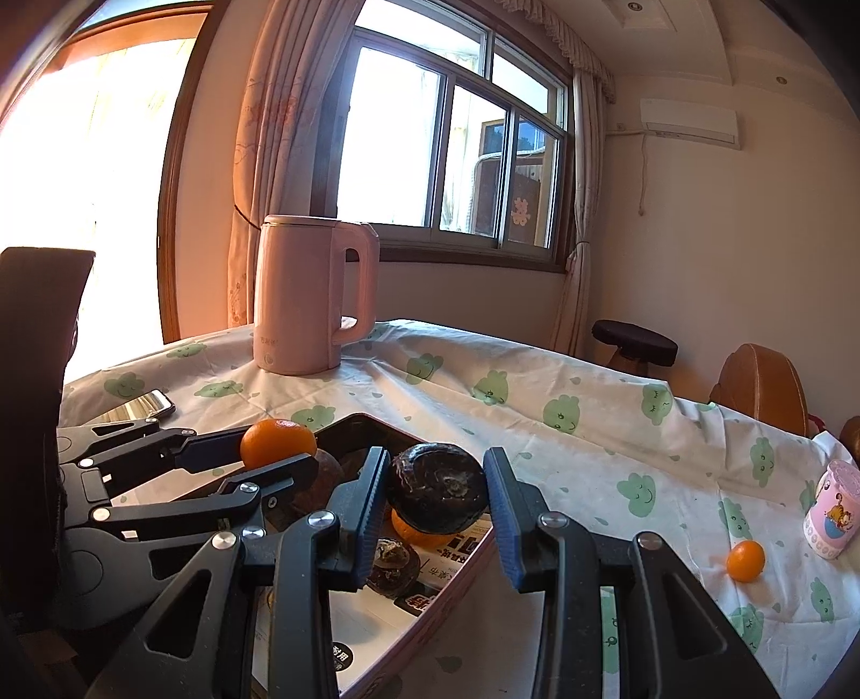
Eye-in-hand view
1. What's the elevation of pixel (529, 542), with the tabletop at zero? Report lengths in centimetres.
12.4
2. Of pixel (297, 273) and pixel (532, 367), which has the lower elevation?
pixel (532, 367)
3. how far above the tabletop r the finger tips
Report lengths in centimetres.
10.4
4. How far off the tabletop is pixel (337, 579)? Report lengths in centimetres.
11.6
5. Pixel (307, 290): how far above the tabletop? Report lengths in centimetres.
11.2
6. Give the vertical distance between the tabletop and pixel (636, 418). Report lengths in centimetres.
3.1
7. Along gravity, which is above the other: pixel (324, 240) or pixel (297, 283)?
pixel (324, 240)
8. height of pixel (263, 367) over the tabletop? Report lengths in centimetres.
0.0
